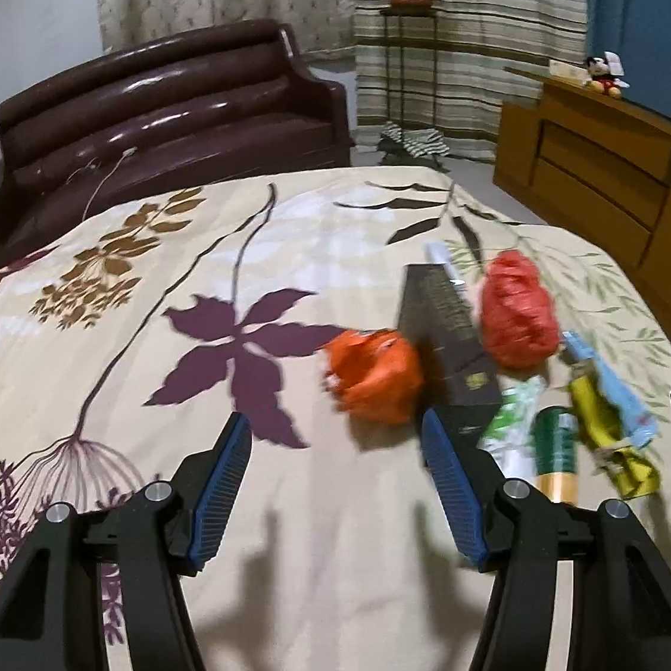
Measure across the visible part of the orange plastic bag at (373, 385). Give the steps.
Real span ≈ 4.2 cm
Edge pixels: (373, 332), (373, 421)
Span in pixels = 421 - 332 = 89 px
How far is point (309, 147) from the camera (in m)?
1.63
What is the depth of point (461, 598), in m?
0.12
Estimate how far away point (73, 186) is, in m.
1.30
